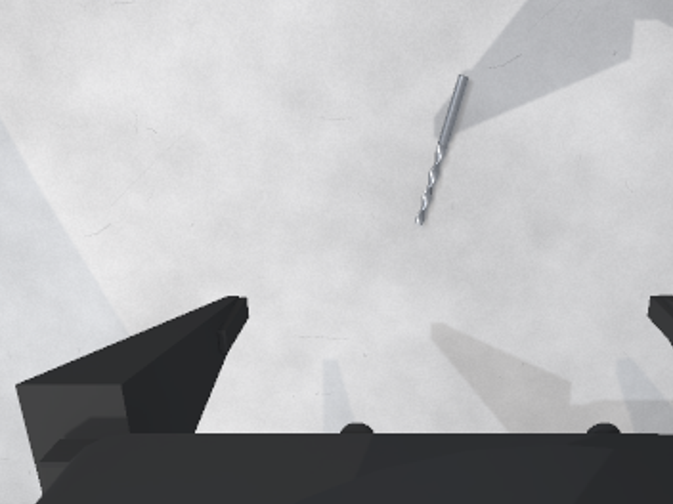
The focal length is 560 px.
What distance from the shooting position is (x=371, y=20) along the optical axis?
0.586 feet

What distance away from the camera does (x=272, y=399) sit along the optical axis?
0.761 ft

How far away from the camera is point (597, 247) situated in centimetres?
19.4

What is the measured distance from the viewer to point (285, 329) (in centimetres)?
22.0

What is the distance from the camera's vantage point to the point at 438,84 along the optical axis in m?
0.182

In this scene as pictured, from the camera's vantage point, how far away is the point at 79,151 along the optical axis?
0.206 meters

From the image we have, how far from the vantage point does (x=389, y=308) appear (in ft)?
0.695

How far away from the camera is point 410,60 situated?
181 mm

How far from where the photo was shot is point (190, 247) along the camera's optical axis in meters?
0.214

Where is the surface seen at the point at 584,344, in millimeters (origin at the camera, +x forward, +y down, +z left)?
(207, 36, -95)
